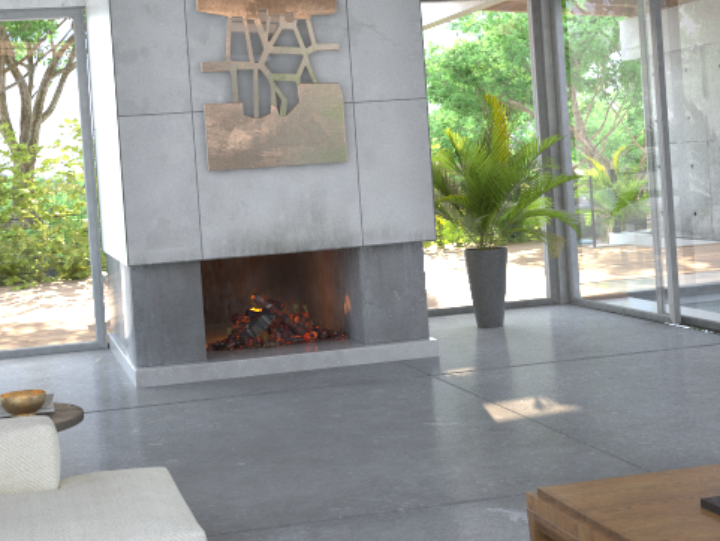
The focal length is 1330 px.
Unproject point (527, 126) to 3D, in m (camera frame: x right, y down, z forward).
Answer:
(1.42, -1.22, 11.26)

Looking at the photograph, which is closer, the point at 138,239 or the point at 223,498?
the point at 223,498

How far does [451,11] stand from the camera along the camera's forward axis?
36.2ft

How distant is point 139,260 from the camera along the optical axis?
833 cm

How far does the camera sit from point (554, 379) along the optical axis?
7.72 m

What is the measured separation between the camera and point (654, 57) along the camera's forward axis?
9518 millimetres

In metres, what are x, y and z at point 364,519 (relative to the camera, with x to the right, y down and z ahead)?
(0.01, 0.92, 5.01)

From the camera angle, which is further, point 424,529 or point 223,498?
point 223,498

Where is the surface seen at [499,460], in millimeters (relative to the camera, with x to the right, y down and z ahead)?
(597, 814, 5811)

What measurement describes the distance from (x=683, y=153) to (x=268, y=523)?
17.9ft

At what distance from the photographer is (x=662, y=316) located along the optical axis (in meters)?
9.81

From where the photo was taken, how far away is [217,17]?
8360mm

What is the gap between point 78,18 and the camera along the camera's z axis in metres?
10.2

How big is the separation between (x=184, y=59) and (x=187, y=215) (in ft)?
3.24

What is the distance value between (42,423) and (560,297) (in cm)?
737

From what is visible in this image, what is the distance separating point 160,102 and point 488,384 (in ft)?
8.83

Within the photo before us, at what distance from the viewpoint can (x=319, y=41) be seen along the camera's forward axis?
8547mm

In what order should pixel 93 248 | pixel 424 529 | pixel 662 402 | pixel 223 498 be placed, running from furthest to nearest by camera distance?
pixel 93 248 > pixel 662 402 > pixel 223 498 > pixel 424 529

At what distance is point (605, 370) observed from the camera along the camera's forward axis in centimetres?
791

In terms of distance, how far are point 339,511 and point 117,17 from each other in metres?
4.20

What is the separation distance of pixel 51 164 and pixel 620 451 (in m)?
5.86

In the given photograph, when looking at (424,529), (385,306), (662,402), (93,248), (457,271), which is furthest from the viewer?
(457,271)

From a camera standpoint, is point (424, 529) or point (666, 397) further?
point (666, 397)
